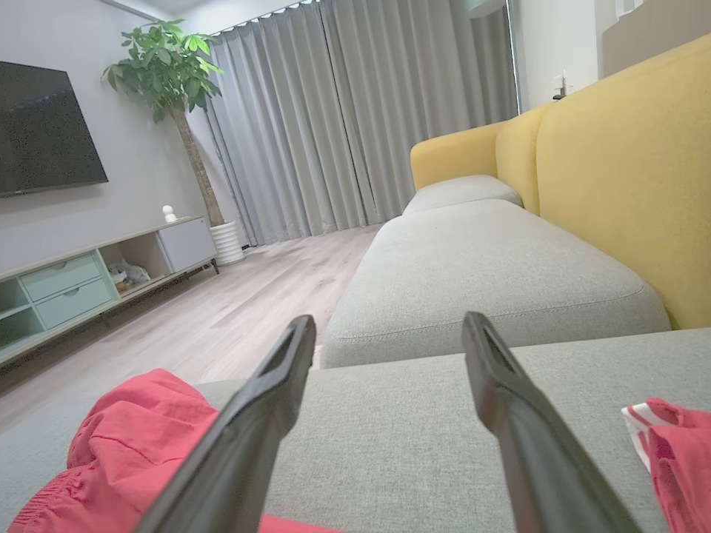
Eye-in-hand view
measured depth of the surface at x=703, y=200 - 0.4 m
the garment at x=124, y=444 range from camera - 0.3 m
dist the surface at x=270, y=335 to the garment at x=124, y=444 - 1.3 m
the surface at x=307, y=25 depth from viewpoint - 3.5 m
depth at the surface at x=578, y=20 - 1.6 m
